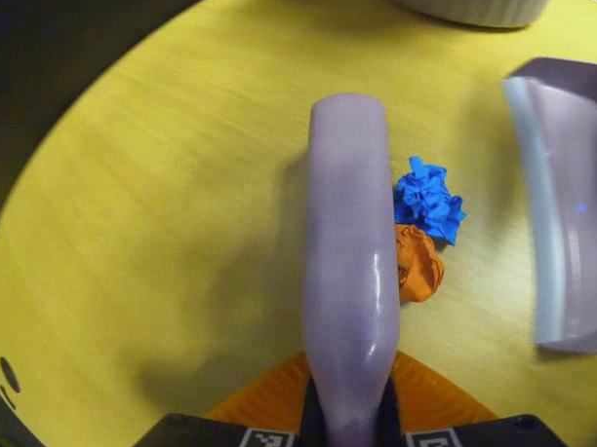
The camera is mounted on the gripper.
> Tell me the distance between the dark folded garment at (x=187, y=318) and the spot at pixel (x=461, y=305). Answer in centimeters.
Not in view.
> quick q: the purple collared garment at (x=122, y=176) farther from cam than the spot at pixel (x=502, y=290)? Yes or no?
Not visible.
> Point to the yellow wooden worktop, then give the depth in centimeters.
(x=168, y=227), 19.5 centimeters
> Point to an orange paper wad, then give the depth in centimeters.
(x=417, y=264), 12.9 centimeters
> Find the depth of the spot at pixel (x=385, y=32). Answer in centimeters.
20.8
